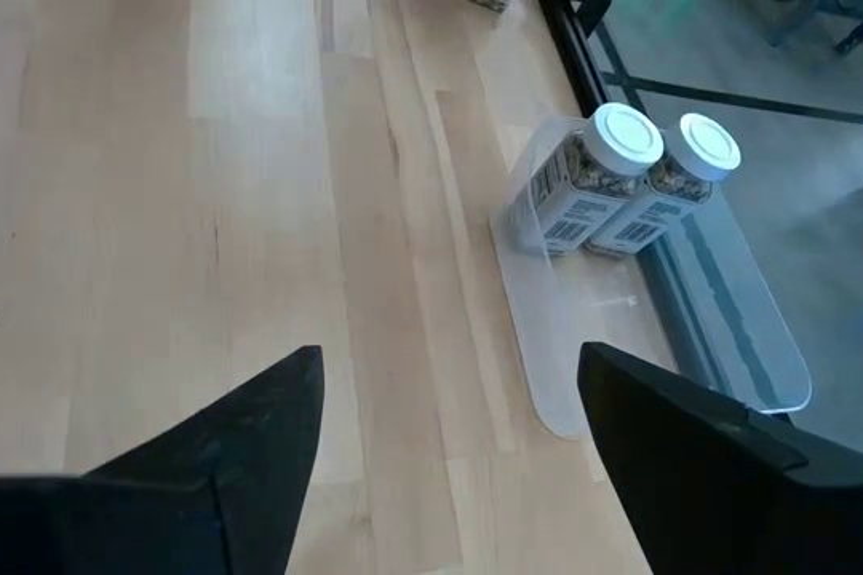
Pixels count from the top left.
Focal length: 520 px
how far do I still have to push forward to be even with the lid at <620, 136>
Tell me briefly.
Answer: 20 centimetres.
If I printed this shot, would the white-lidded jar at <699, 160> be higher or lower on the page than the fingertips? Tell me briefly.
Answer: In the shot, the white-lidded jar at <699, 160> appears higher than the fingertips.
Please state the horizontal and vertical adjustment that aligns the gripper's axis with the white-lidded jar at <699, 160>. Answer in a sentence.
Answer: Shift it 17 centimetres to the right and 2 centimetres up.
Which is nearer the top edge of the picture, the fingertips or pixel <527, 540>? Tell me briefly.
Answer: The fingertips are nearer the top of the picture than pixel <527, 540>.
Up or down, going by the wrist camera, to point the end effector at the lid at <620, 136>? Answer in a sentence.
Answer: The answer is up.
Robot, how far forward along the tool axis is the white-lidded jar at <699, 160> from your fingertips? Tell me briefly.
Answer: 22 centimetres ahead.
